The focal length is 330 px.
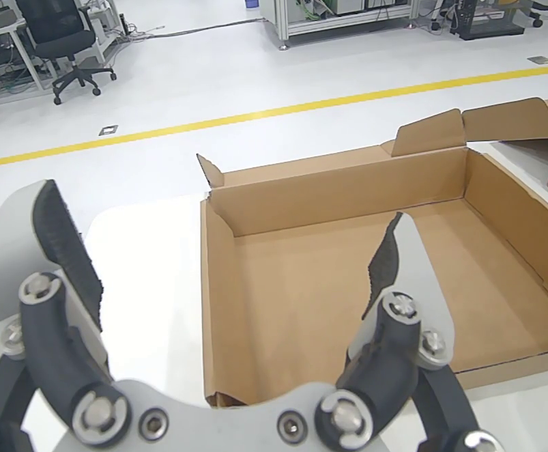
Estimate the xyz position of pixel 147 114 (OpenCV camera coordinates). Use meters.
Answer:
(-0.943, -0.835, 2.286)

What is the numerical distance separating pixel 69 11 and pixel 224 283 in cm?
338.7

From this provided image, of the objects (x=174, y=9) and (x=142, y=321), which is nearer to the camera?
(x=142, y=321)

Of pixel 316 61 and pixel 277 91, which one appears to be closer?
pixel 277 91

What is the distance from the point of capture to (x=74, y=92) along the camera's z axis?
273.0 cm

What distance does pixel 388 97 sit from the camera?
2.12 metres

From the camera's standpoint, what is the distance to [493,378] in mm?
261

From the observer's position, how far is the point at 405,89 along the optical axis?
7.141ft

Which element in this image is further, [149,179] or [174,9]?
[174,9]

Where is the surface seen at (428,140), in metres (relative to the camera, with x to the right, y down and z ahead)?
(0.202, -0.112, 0.451)

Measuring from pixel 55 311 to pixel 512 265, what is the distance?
0.41m

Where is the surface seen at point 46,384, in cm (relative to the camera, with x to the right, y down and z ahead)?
(-4.9, 3.5, 6.6)

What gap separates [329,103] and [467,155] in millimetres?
1878

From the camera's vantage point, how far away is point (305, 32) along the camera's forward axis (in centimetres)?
286.4

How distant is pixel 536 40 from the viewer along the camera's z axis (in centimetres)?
253.4

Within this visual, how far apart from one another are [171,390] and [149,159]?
5.842 ft

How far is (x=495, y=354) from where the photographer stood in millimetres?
298

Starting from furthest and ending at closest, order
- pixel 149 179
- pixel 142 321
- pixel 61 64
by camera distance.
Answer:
pixel 61 64, pixel 149 179, pixel 142 321

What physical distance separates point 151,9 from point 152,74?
262.4 cm

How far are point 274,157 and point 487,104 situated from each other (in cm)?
127.6

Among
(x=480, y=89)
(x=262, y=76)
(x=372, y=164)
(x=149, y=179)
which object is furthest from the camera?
(x=262, y=76)

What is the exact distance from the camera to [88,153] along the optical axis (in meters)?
1.95

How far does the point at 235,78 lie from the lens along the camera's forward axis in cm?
256.4
